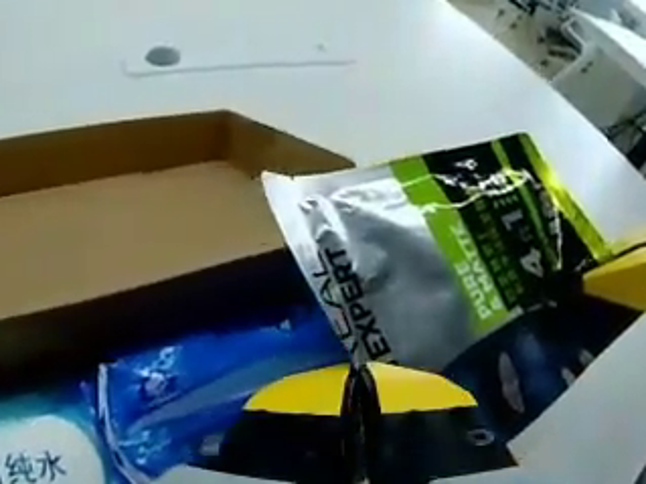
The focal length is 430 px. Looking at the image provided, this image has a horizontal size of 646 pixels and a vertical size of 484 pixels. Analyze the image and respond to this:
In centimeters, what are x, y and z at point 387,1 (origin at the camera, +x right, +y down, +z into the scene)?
(12.0, -46.2, 72.6)

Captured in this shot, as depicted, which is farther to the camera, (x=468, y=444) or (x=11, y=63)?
(x=11, y=63)

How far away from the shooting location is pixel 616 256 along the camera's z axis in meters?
0.16

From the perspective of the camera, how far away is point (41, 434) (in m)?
0.16

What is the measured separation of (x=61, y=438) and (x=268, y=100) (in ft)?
1.19

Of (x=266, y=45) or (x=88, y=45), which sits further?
(x=266, y=45)

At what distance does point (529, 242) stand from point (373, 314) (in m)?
0.08

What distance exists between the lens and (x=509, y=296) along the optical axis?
15.4 centimetres

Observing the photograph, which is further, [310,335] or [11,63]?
[11,63]

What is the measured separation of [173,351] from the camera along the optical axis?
19.8 cm

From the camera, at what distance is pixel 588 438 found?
0.27 metres

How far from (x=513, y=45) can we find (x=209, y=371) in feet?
12.63

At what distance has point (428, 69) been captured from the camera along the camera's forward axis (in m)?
0.57

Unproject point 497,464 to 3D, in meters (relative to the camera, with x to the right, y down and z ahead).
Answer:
(0.029, 0.041, 0.065)

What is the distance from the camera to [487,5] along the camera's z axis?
12.376 feet

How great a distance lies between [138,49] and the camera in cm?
41.5

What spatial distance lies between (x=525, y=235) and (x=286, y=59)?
1.318ft

